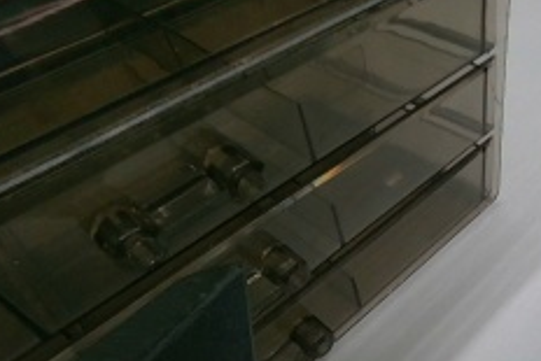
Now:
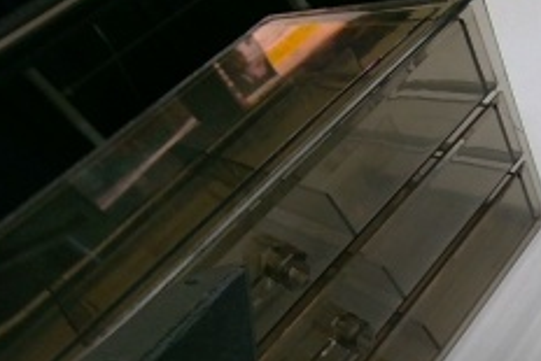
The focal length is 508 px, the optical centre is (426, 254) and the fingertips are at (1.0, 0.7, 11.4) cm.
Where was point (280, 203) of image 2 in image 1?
[233, 104]
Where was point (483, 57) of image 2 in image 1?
[491, 13]
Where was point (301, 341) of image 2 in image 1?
[220, 261]
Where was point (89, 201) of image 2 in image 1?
out of view
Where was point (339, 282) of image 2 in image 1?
[281, 210]
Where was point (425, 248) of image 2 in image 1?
[376, 198]
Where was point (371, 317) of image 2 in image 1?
[307, 257]
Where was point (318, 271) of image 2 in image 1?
[266, 189]
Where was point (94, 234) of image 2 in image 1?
out of view
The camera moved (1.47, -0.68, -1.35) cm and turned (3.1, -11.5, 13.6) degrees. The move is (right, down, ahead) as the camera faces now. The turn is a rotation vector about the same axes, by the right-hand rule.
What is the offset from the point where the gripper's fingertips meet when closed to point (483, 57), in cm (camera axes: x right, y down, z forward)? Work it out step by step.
In image 1: (491, 13)
Lens distortion: small
Corrected for the turn = (491, 13) rotated by (-3.1, 11.5, -13.6) degrees = (537, 17)
Disparity in x = 537 − 483 = 54 px
Pixels from centre = 537 − 426 = 111 px
Depth = (focal length × move right − pixels from centre × move ahead) ÷ disparity = (508 × 1.47 − 111 × (-1.35)) ÷ 54 = (746.76 − (-149.85)) ÷ 54 = 896.61 ÷ 54 = 16.6 cm
Right of the camera = (x − centre x) × depth ÷ focal length = (483 − 426) × 16.6 ÷ 508 = 1.9 cm
Down from the camera = (y − centre y) × depth ÷ focal length = (57 − 254) × 16.6 ÷ 508 = -6.4 cm
Offset = (right, down, depth) − fingertips = (1.9, -6.4, 16.6) − (1.0, 0.7, 11.4) = (0.9, -7.1, 5.2) cm
Between the fingers? no
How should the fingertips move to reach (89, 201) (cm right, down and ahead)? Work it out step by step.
In image 1: out of view, so can't triangulate
Estimated depth ≈ 21.7 cm
Right of the camera = (x − centre x) × depth ÷ focal length = (89 − 426) × 21.7 ÷ 508 = -14.4 cm
Down from the camera = (y − centre y) × depth ÷ focal length = (201 − 254) × 21.7 ÷ 508 = -2.3 cm
Offset = (right, down, depth) − fingertips = (-14.4, -2.3, 21.7) − (1.0, 0.7, 11.4) = (-15.4, -3.0, 10.3) cm
Between the fingers? no
